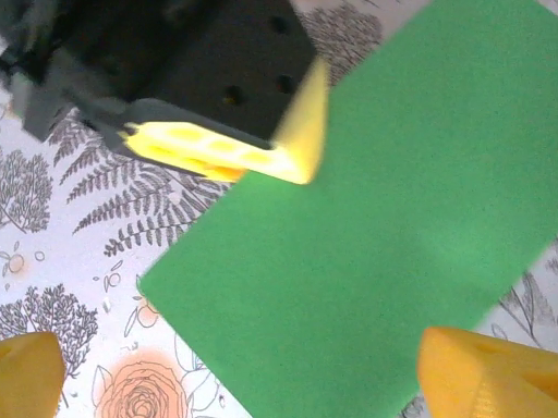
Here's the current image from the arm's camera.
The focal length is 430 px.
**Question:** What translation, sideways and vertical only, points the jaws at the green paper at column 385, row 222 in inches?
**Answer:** right by 1.9 in; up by 0.1 in

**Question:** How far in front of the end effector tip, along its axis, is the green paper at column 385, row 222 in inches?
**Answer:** 2.0 in

